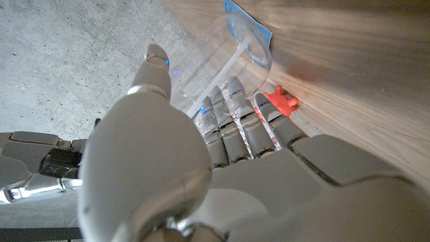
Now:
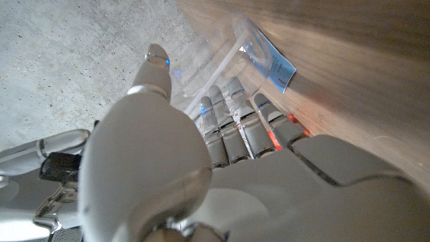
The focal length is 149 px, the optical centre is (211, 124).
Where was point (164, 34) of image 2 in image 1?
[154, 35]
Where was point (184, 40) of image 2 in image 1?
[174, 38]
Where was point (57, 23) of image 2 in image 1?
[48, 36]
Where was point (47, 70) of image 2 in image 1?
[44, 84]
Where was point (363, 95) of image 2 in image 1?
[327, 38]
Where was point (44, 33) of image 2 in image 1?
[37, 49]
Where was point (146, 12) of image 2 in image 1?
[133, 15]
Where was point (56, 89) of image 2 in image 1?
[55, 103]
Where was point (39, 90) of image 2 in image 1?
[39, 105]
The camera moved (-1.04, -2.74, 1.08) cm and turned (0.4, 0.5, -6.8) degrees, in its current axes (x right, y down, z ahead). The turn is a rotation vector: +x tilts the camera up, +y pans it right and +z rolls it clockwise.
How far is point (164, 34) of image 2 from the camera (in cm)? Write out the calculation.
In image 1: (154, 35)
Lens distortion: small, but non-square pixels can throw off triangulation
Depth ~ 68.7 cm
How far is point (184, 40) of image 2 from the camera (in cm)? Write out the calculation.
In image 1: (174, 38)
Lens distortion: small, but non-square pixels can throw off triangulation
Depth ~ 73.1 cm
